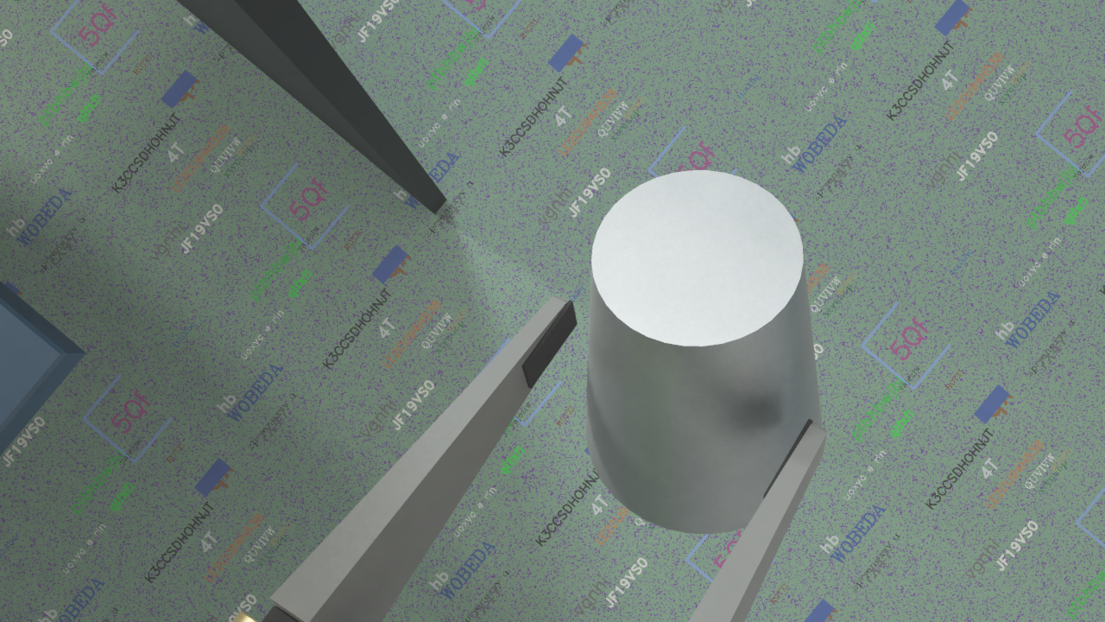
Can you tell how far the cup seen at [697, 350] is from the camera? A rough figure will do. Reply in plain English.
Maybe 28 cm.
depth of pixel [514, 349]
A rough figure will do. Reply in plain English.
Approximately 33 cm.
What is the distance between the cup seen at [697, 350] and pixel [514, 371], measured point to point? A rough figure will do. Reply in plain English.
Around 7 cm, point to point.
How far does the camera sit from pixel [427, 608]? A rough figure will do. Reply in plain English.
Its depth is about 122 cm.
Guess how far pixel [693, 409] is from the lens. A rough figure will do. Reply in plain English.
Approximately 30 cm.
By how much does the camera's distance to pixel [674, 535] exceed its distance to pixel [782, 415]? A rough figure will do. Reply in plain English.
Roughly 91 cm farther from the camera.
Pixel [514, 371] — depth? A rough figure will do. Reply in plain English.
It's about 33 cm away.
